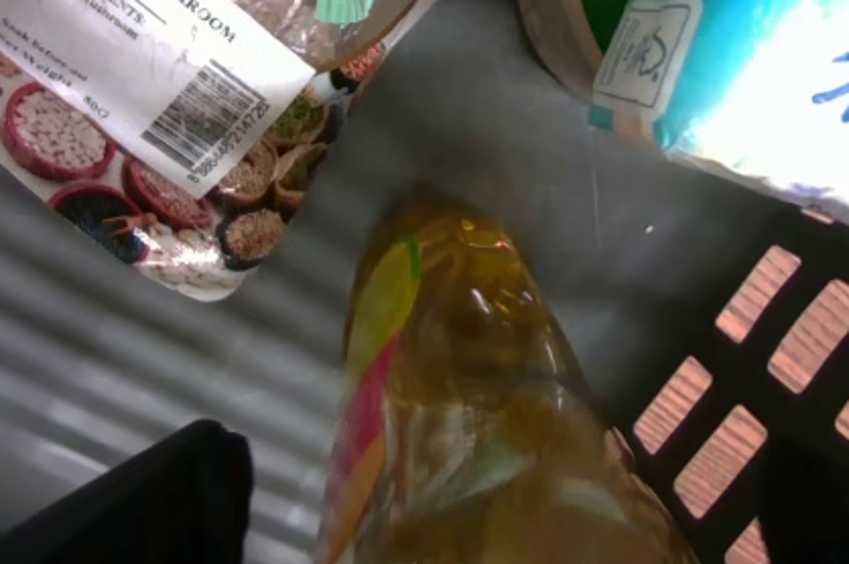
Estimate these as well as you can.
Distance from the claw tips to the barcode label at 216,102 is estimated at 9 centimeters.
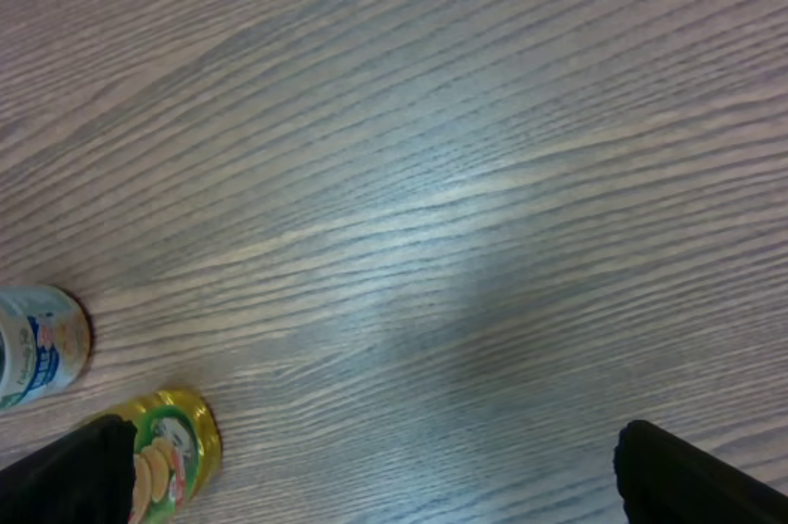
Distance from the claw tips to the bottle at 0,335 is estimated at 23 centimeters.
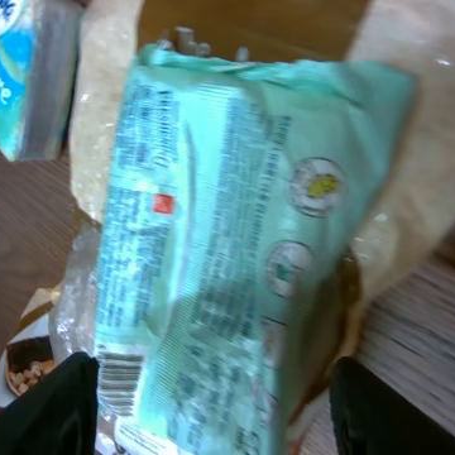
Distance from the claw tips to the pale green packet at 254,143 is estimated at 6 centimeters.
